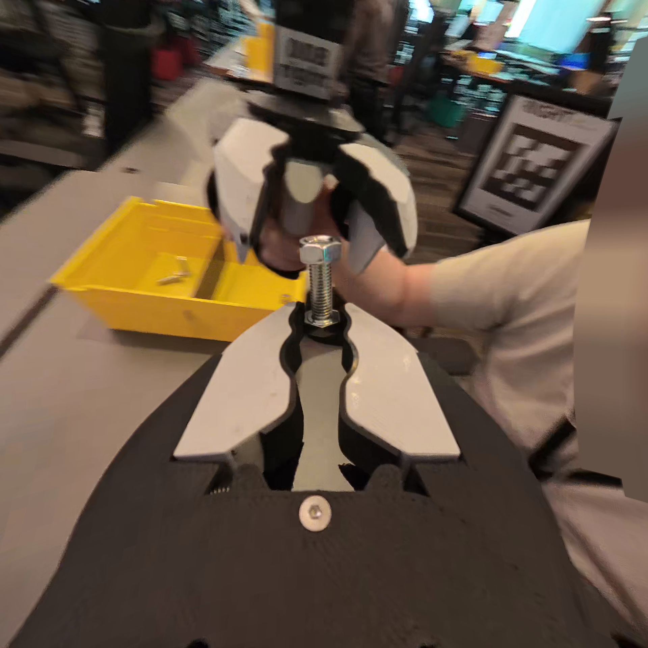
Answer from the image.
Measured in 3D, the distance from the surface at [124, 19] to the surface at [545, 391] is 4.4 feet.
From the viewpoint of this photo, the surface at [545, 391] is 1.1 feet away.
Between the surface at [124, 19] and the surface at [340, 75], the one closer to the camera is the surface at [124, 19].
Comparing the surface at [390, 118] with the surface at [397, 153], the object at greater depth is the surface at [397, 153].
